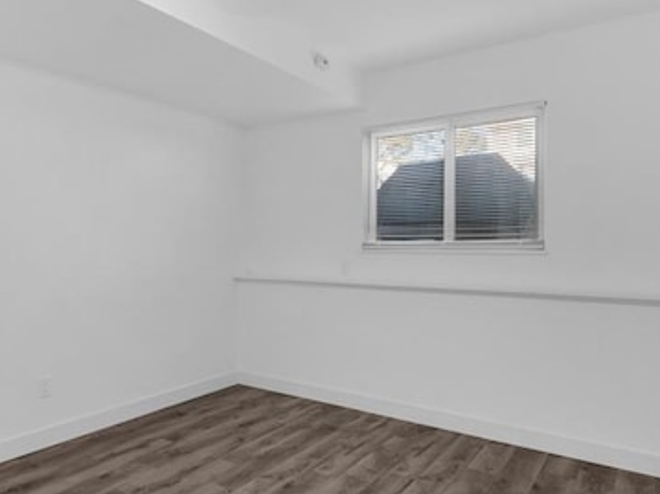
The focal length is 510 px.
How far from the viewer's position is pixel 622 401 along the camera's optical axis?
325 cm

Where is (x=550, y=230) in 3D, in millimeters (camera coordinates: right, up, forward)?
(1421, 105, 3533)

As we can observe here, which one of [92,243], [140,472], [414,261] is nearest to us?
[140,472]

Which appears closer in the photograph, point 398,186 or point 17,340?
point 17,340

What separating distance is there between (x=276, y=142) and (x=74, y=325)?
94.9 inches

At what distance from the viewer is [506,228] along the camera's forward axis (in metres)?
3.75

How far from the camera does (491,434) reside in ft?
11.8

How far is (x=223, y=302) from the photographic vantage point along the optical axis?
15.2 feet

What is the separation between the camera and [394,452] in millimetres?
3286

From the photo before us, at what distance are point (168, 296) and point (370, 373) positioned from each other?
176 cm

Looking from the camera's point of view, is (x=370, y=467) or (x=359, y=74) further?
(x=359, y=74)

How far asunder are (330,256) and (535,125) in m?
1.83

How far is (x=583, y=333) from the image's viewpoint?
132 inches

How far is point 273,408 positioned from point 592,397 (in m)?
2.24

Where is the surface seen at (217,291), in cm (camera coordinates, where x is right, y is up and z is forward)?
(-105, -41, 458)

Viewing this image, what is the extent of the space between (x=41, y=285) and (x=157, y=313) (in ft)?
3.31

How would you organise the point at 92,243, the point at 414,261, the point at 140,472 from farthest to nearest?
the point at 414,261, the point at 92,243, the point at 140,472

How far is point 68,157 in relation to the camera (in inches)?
128

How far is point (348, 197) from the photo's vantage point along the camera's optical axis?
4.33 m

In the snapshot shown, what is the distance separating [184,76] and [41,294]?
1.72 meters

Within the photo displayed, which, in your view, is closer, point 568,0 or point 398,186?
point 568,0

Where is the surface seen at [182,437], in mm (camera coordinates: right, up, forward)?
(-1014, -1304, 3336)

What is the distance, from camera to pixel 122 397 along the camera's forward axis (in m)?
3.61
